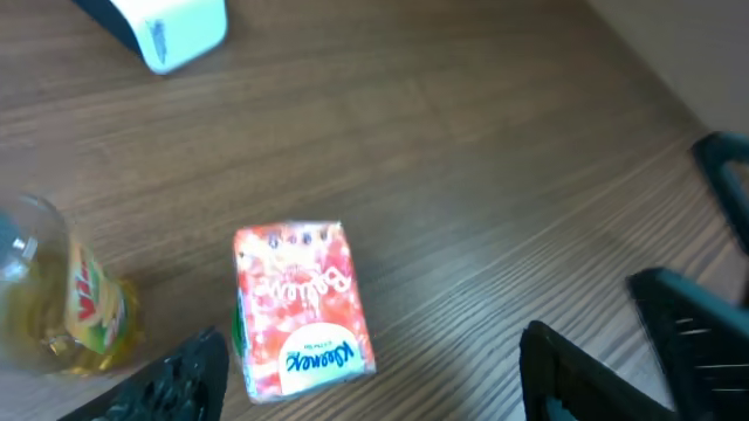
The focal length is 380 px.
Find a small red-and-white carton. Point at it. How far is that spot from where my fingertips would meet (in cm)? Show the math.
Where the fingertips would meet: at (371, 346), depth ≈ 9.5 cm
Small red-and-white carton: at (302, 315), depth ≈ 16.8 cm
Ahead = object depth − fingertip depth = 16.8 − 9.5 = 7.3 cm
Right of the fingertips ≈ -3.1 cm
Down from the fingertips ≈ 1.2 cm
Straight-line distance = √(ahead² + right² + down²) = √(7.3² + (-3.1)² + 1.2²) = 8.0 cm
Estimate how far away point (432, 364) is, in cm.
29.2
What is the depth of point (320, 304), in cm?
17.3
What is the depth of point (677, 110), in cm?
61.2
